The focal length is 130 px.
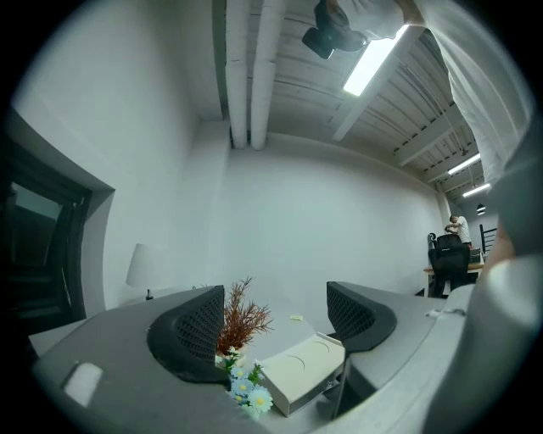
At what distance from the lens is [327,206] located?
1.40m

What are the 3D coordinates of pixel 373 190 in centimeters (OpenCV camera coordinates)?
(147.6, -40.3, 156.8)

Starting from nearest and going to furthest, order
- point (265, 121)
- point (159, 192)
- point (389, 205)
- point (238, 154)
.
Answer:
point (159, 192) < point (265, 121) < point (238, 154) < point (389, 205)

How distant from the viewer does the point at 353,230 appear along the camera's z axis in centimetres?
139.1

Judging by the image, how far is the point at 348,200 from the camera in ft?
4.78

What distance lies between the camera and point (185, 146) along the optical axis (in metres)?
1.00

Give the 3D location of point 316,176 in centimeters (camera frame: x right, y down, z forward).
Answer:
(53.0, -49.5, 145.2)

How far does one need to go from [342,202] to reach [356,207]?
23.2cm

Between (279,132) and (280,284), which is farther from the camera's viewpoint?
(279,132)

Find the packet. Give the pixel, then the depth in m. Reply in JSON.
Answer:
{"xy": [296, 318], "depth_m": 0.562}

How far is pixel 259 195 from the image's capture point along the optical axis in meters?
1.30

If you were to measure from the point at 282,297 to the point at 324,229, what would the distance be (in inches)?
32.56

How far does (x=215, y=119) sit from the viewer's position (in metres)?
1.20

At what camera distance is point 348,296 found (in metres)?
0.06

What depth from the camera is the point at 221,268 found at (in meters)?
1.11

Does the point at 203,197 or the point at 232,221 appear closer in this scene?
the point at 203,197

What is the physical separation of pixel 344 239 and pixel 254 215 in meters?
1.05

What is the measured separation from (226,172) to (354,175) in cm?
164.5
